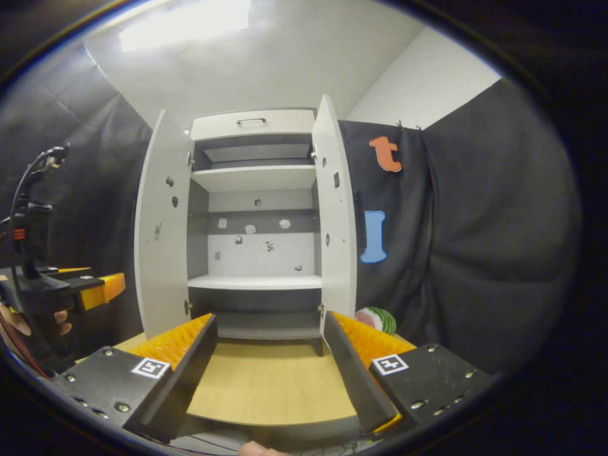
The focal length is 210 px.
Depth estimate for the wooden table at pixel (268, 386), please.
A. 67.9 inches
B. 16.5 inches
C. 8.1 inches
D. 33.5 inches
B.

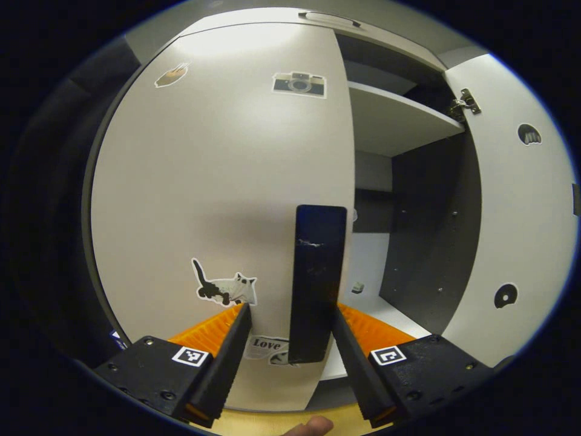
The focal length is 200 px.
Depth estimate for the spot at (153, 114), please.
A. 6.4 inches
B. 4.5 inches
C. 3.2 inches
B.

